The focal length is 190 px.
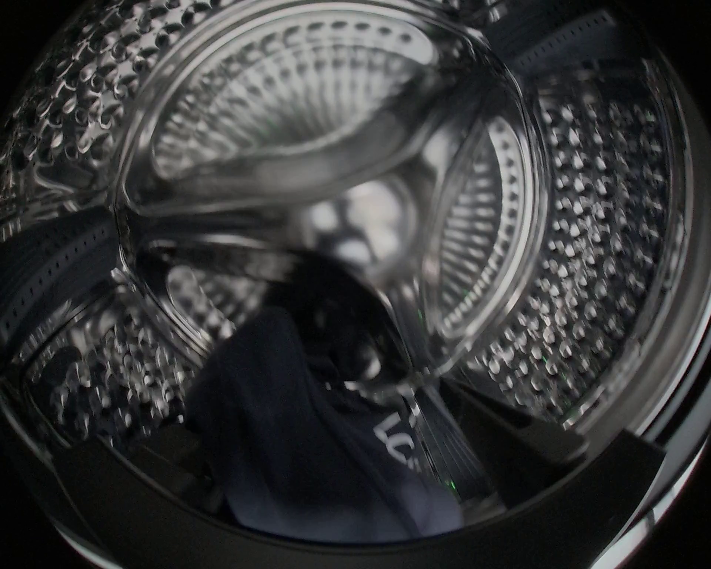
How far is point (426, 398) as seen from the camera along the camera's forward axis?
8.48 inches

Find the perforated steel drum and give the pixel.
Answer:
[593,222]
